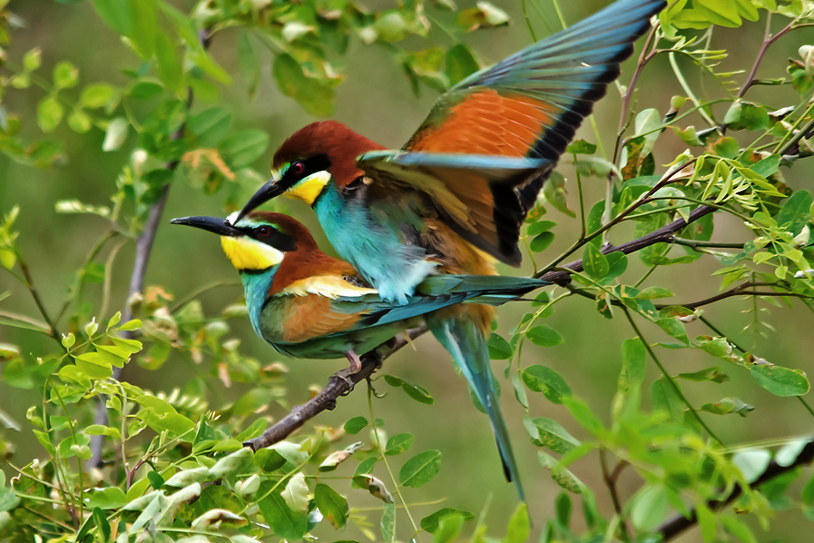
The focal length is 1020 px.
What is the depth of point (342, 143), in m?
0.626
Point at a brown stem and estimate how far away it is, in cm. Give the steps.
Location: (141, 270)
Opposite edges: (86, 466), (206, 34)
Size in pixels = √((206 − 86)² + (466 − 34)²) = 448 px
Actual size ≈ 28.8 cm
Depth = focal length × actual size ÷ size in pixels = 1020 × 28.8 ÷ 448 = 65.6 cm
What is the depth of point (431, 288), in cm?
57.4
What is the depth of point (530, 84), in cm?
58.0
